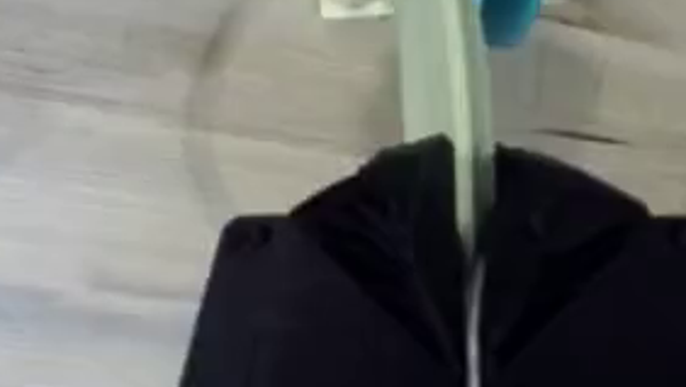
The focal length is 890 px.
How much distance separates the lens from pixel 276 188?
469 mm

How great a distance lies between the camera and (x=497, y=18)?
1.219ft

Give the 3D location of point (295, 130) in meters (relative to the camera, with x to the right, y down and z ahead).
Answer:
(-0.024, -0.033, 0.463)

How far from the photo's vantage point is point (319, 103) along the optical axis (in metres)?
0.461

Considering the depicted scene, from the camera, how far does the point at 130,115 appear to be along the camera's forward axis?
0.455 meters

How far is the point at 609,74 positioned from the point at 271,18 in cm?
18.4

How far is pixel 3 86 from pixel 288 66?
13.4 centimetres

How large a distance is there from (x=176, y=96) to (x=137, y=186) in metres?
0.049

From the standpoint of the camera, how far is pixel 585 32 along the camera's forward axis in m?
0.464

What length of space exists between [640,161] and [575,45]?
0.077 m

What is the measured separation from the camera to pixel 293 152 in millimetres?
465

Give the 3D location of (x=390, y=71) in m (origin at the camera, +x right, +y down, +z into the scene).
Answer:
(0.025, -0.063, 0.460)

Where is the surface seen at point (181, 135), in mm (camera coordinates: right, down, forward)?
(-80, -30, 459)

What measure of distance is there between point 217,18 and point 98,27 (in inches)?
2.21

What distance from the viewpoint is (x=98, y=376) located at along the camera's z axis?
0.482 meters

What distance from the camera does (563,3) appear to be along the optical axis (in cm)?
46.0

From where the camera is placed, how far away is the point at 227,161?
464 mm
